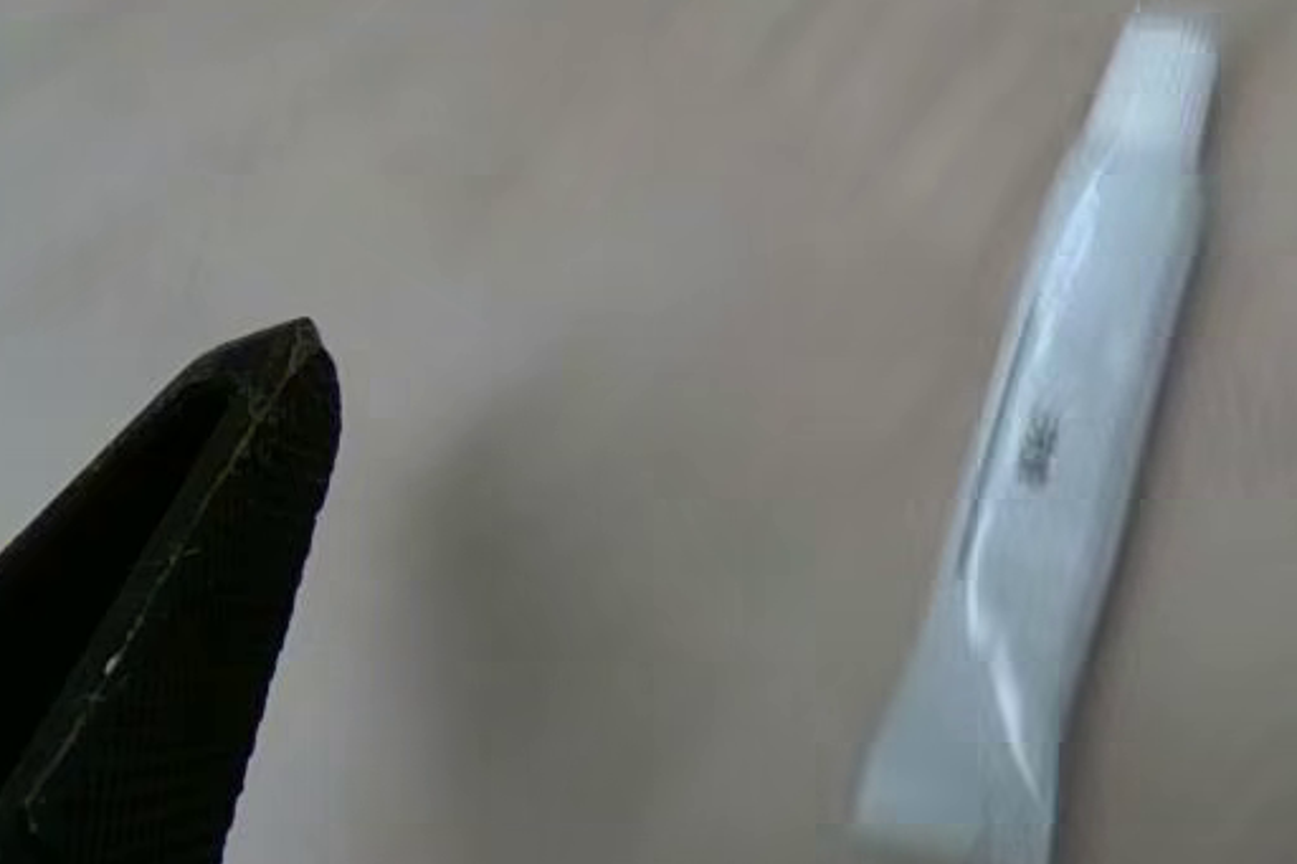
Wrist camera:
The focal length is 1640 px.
How far should the jaws open to grab the small white tube in inches?
=> 0.5 inches
Before I go further, how long is the small white tube in inches?
=> 3.0 inches
What's the depth of the small white tube in this frame in inches?
=> 5.5 inches
